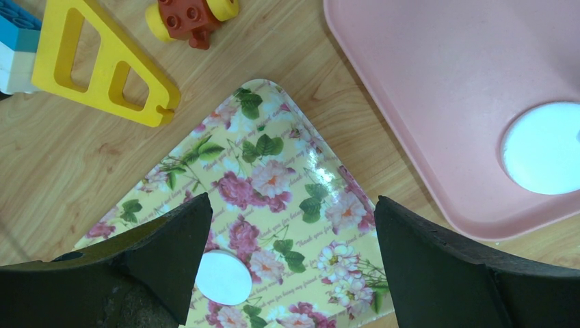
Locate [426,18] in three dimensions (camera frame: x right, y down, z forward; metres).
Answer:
(0.085, -0.096, 0.189)

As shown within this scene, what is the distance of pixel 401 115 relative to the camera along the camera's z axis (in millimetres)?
210

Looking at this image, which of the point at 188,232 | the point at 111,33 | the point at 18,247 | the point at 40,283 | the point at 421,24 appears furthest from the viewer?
the point at 18,247

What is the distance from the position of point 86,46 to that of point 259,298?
0.892 ft

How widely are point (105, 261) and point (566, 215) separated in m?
0.26

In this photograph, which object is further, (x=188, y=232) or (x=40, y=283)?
(x=188, y=232)

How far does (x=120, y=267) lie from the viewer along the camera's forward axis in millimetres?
71

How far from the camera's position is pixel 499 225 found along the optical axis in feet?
0.70

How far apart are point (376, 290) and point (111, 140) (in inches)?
10.81

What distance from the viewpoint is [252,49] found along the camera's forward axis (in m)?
0.22

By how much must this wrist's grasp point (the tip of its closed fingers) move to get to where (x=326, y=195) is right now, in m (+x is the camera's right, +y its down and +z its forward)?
(0.026, 0.005, 0.087)

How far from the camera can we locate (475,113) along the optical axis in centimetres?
19.8

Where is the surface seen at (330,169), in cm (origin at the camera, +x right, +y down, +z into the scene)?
(2.7, 0.2, 23.0)

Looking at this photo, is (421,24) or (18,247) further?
(18,247)

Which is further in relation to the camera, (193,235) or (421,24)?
(421,24)

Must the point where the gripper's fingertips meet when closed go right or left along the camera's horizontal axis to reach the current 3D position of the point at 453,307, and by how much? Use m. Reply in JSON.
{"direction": "right", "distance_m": 0.043}

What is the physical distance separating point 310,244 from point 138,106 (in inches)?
7.40

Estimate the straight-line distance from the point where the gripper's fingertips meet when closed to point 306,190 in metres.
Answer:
0.09

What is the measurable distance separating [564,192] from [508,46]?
105 millimetres

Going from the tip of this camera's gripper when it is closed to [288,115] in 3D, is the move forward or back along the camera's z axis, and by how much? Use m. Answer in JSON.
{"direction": "forward", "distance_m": 0.077}

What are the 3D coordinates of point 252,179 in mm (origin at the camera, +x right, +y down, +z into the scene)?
(-36, 11, 247)

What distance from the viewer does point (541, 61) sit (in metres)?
0.18

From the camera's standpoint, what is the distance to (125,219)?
0.948 feet

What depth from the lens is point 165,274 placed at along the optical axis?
0.10 m

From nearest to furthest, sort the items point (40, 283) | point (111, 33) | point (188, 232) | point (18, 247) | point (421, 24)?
point (40, 283), point (188, 232), point (421, 24), point (111, 33), point (18, 247)

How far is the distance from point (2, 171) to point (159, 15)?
10.77 inches

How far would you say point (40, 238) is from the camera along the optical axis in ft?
1.09
